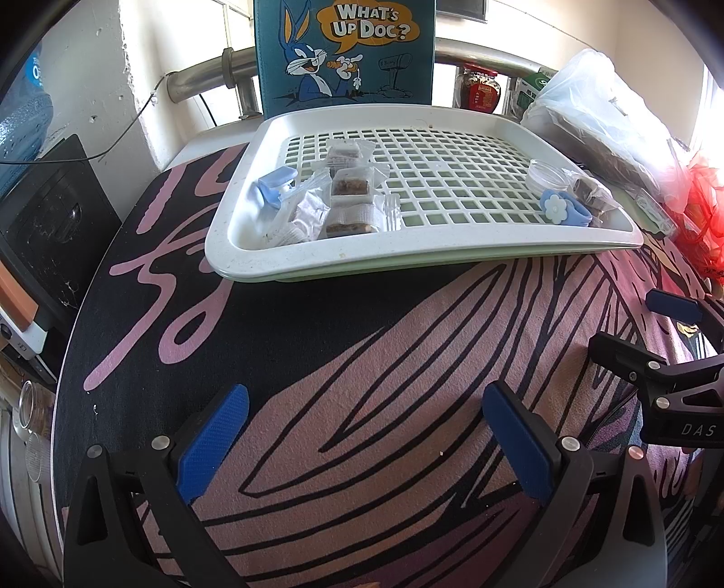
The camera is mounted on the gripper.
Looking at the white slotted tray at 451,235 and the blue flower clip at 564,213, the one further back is the blue flower clip.
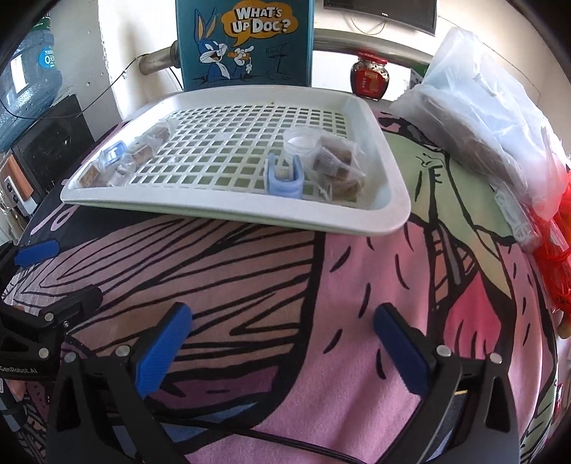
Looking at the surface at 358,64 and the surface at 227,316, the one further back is the surface at 358,64.
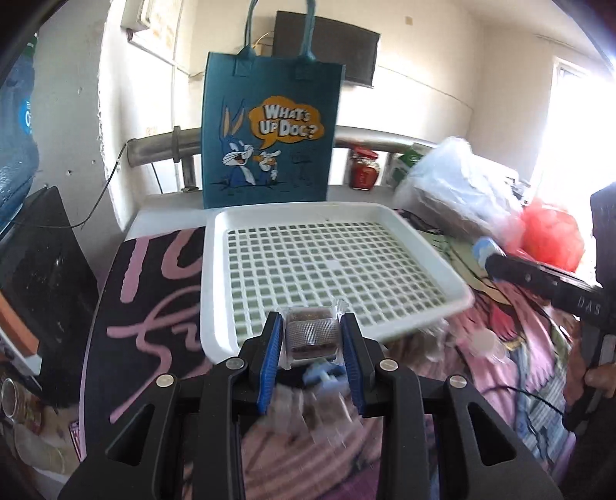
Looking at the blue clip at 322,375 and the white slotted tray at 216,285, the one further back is the white slotted tray.
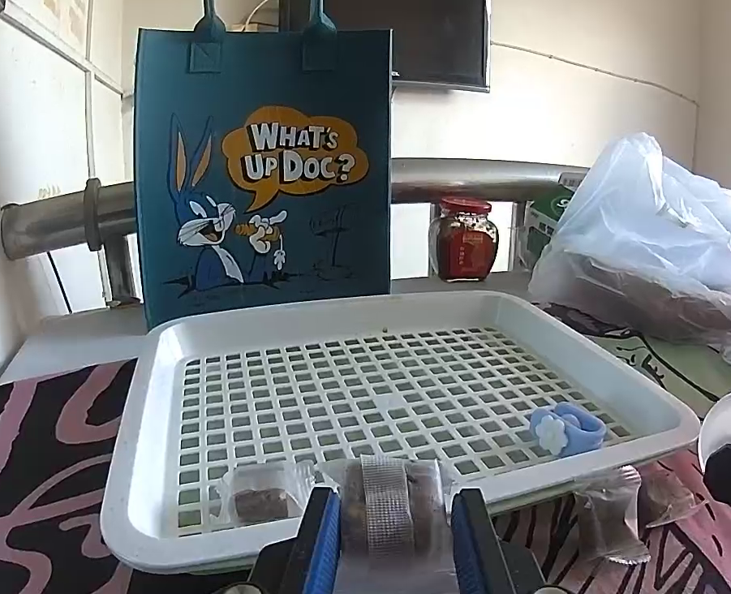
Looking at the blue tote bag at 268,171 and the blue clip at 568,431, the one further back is the blue tote bag.
